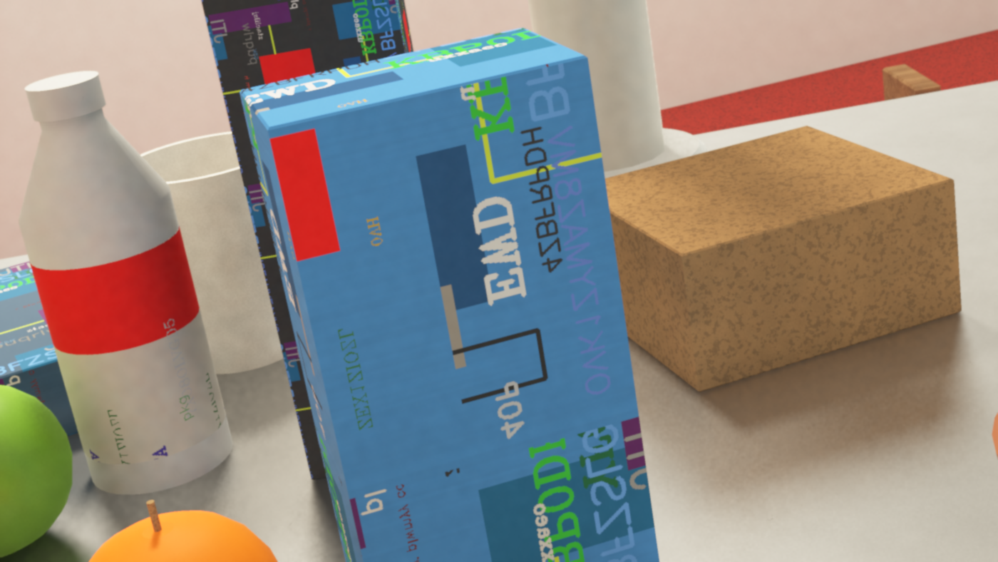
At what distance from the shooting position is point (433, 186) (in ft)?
1.53

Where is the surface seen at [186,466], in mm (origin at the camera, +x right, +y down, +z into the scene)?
(-135, 80, 653)

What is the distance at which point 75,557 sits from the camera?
23.92 inches

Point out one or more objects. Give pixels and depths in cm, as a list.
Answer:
- box [780,252]: 65.0 cm

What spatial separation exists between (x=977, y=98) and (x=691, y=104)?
3.41 meters

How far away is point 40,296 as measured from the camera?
2.092 ft

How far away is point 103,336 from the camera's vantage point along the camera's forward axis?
0.63 m

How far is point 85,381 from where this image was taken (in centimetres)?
63.7

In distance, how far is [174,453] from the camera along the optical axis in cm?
64.9

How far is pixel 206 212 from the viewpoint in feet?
2.37

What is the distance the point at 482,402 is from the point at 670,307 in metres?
0.19

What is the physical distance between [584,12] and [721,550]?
15.27 inches

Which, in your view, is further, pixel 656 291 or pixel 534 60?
pixel 656 291

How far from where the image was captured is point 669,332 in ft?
2.20

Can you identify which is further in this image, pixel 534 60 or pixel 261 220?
pixel 261 220

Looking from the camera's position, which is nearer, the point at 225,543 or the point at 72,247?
the point at 225,543

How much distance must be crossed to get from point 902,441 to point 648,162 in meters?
0.32

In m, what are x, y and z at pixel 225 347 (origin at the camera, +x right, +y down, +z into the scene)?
(-0.137, 0.034, 0.758)
